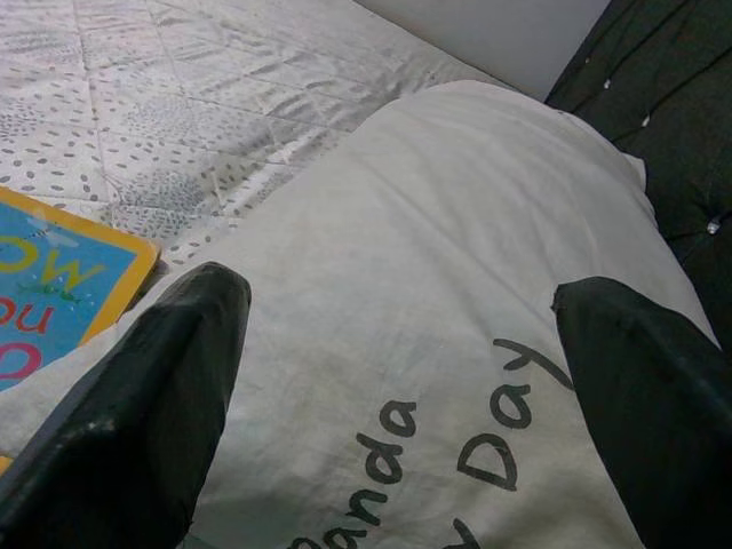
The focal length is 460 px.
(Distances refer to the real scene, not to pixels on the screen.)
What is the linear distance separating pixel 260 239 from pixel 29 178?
23.8 cm

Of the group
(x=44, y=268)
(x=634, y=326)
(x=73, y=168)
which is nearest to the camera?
(x=634, y=326)

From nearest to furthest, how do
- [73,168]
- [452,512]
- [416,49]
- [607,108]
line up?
[452,512] → [73,168] → [607,108] → [416,49]

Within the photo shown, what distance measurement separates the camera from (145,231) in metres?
0.38

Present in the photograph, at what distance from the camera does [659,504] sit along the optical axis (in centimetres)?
7.0

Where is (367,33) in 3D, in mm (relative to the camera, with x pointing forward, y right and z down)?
(1095, 3, -555)

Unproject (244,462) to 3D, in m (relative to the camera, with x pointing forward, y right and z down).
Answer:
(0.186, -0.049, 0.076)

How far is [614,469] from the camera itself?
82 millimetres

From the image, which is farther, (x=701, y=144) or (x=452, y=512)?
(x=701, y=144)

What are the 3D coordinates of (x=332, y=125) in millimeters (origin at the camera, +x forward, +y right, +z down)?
(659, -48, -204)

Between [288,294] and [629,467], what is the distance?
0.16 m

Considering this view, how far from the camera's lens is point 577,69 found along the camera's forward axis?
42.87 inches

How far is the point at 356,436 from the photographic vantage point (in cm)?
18.8

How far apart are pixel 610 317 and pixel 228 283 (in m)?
0.07

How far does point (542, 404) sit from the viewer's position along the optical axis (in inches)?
7.19

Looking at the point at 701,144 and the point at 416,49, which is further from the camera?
the point at 416,49

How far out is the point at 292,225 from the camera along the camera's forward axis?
254mm

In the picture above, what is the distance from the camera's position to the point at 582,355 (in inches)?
3.65

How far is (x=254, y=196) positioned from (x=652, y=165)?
0.45 metres

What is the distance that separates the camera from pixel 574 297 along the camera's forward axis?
3.79 inches

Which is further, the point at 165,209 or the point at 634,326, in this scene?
the point at 165,209

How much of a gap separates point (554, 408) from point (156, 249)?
0.30 metres

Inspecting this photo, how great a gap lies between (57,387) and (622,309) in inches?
8.69
